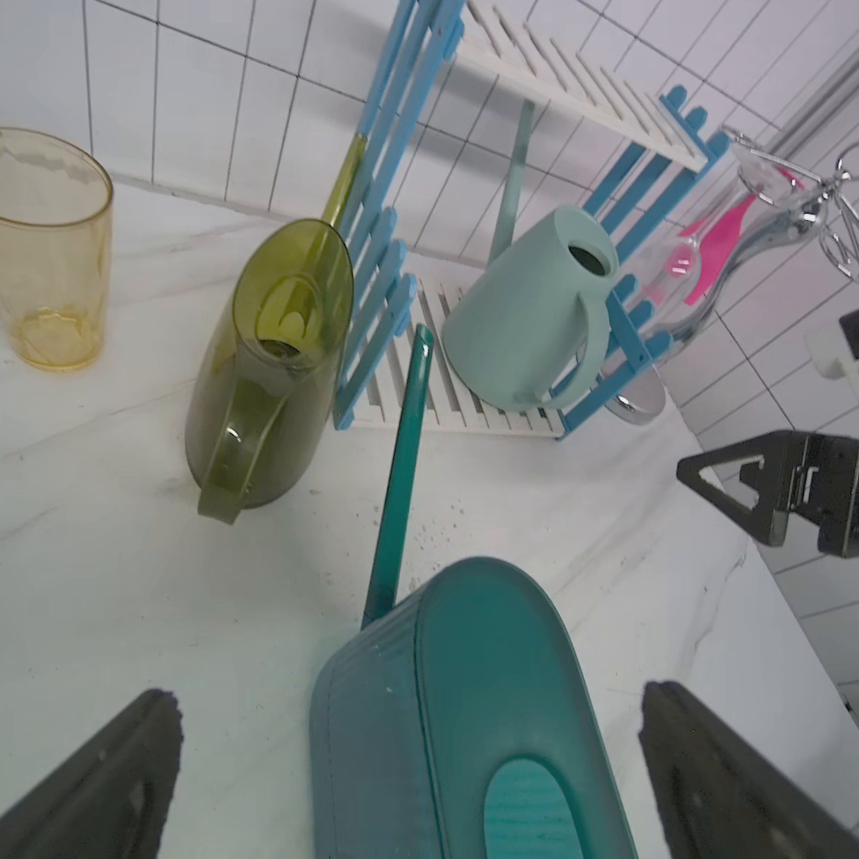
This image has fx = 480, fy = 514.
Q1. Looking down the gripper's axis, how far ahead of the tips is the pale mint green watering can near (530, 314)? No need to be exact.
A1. about 39 cm

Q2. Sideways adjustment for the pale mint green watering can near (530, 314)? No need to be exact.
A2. right by 14 cm

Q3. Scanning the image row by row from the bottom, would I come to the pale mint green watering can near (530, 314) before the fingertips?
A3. no

